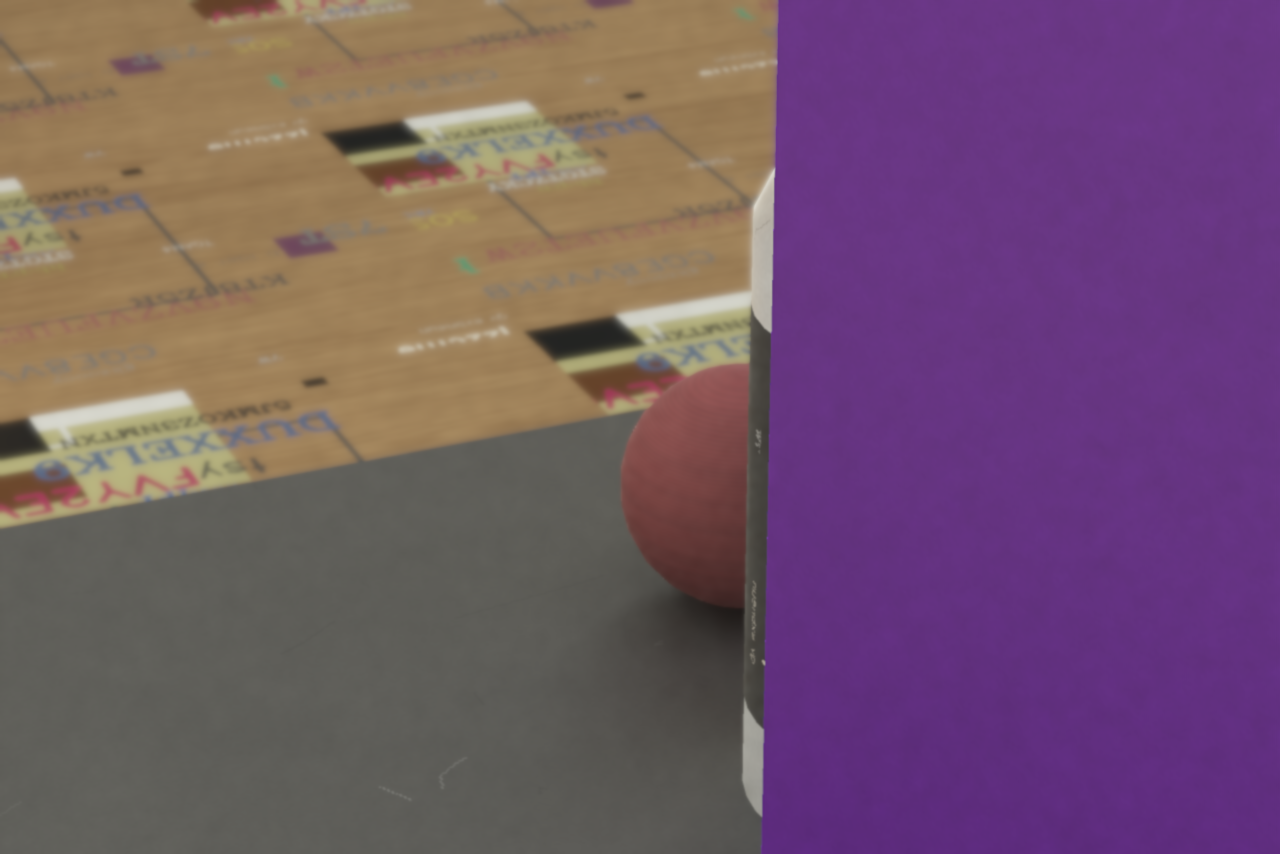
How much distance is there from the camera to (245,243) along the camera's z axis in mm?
2579

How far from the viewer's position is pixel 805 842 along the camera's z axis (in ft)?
1.498

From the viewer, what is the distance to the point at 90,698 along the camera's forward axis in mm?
581

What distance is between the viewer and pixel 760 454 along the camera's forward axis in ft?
1.727

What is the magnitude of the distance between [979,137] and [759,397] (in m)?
0.124

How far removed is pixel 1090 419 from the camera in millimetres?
408

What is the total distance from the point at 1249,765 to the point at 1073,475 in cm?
3.7

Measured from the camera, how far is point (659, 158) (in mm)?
2728

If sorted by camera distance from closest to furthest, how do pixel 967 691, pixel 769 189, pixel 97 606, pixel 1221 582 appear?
1. pixel 1221 582
2. pixel 967 691
3. pixel 769 189
4. pixel 97 606

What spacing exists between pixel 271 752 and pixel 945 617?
166 millimetres

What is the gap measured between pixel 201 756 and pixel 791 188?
0.599 feet

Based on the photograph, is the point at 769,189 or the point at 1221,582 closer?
the point at 1221,582

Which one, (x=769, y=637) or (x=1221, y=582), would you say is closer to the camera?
(x=1221, y=582)

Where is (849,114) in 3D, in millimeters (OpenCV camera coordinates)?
(23, -35, 414)

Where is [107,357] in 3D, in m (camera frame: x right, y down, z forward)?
(-0.344, -0.045, 2.405)

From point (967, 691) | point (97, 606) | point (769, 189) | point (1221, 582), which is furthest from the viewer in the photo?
point (97, 606)

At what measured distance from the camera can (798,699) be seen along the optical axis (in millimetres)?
449

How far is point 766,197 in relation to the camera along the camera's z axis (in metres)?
0.517

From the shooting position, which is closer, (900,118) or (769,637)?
(900,118)

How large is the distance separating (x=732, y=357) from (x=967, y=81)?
2.005 meters

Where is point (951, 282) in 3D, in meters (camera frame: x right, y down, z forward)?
(0.035, -0.016, 0.413)

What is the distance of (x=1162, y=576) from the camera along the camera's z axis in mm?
409

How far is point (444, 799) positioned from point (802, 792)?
11.2 cm
